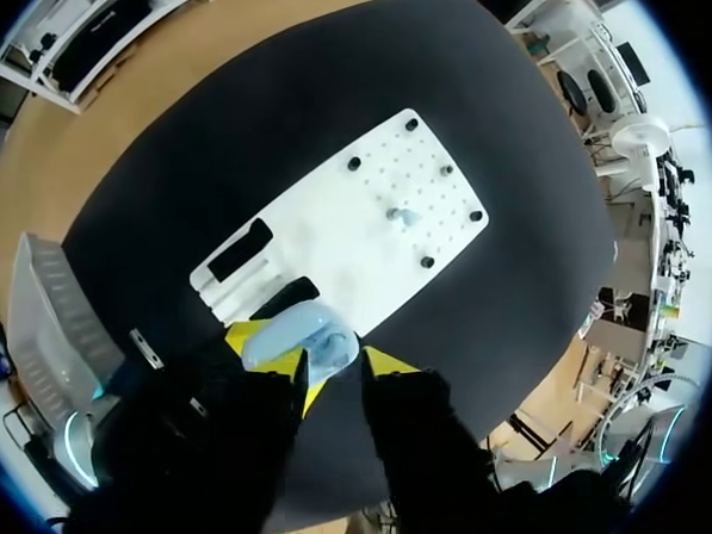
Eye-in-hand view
Between the spot at pixel (x=283, y=130) and the spot at pixel (x=449, y=236), the lens is nearest to the spot at pixel (x=283, y=130).
